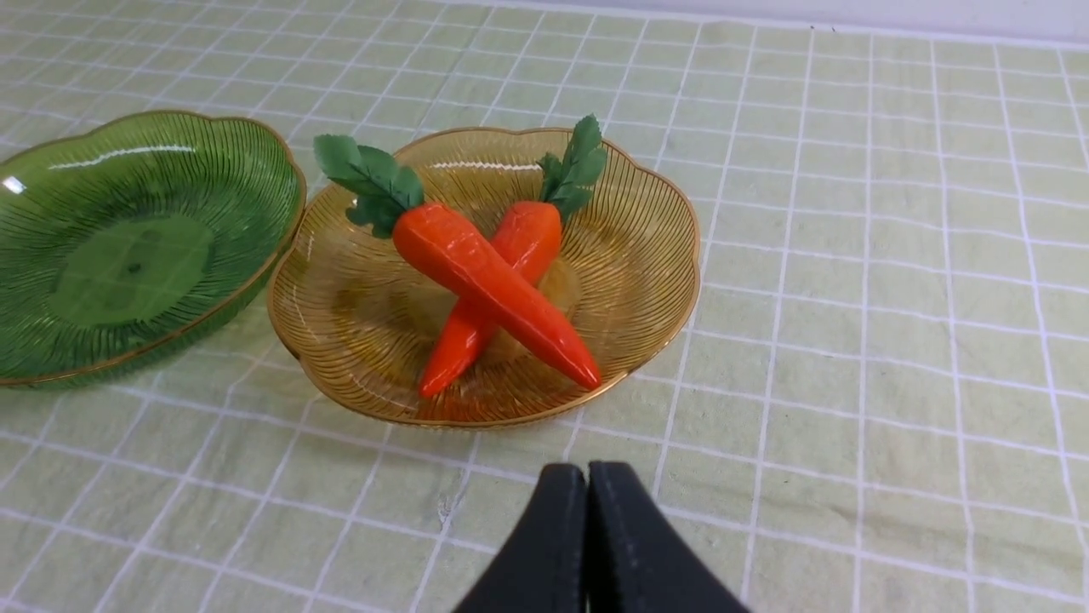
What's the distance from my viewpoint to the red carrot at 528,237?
46.6 cm
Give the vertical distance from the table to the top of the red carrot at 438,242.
9.8 cm
